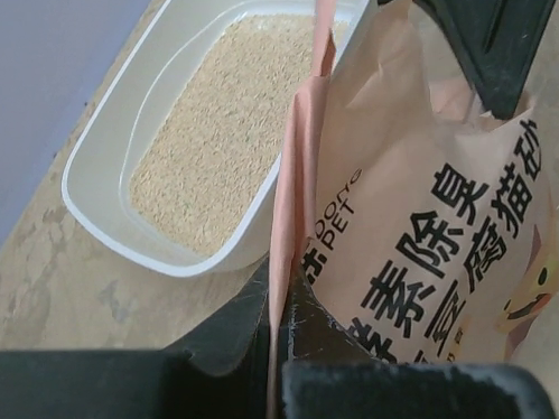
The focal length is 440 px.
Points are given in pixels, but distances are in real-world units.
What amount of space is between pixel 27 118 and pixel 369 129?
2.097ft

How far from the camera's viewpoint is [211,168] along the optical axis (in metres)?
0.485

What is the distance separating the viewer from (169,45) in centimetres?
53.8

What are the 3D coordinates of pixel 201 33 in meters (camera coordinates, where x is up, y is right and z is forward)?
(0.226, -0.100, 0.558)

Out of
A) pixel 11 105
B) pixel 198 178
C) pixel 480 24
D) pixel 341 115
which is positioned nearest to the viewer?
pixel 341 115

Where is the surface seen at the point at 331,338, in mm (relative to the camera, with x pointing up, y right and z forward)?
(-24, 10, 82)

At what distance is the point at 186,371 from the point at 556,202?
1.145 feet

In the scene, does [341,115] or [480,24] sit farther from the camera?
[480,24]

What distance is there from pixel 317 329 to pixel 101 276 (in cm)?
48.6

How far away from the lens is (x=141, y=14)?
0.735m

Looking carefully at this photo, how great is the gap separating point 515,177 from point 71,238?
1.759 ft

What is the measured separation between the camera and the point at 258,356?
7.4cm

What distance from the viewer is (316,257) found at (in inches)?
6.35

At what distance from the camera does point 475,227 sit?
0.183 m

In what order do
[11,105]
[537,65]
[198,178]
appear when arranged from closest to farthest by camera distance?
1. [537,65]
2. [198,178]
3. [11,105]

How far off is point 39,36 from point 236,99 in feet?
1.129

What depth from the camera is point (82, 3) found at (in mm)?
665

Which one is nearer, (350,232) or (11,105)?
(350,232)

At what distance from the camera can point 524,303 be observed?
22.2 cm

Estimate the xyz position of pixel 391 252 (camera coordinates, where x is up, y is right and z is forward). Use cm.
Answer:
(-1.8, 4.6, 17.7)

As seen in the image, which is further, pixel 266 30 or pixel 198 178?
pixel 266 30

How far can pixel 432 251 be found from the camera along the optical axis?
181 millimetres

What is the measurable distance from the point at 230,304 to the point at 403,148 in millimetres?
108
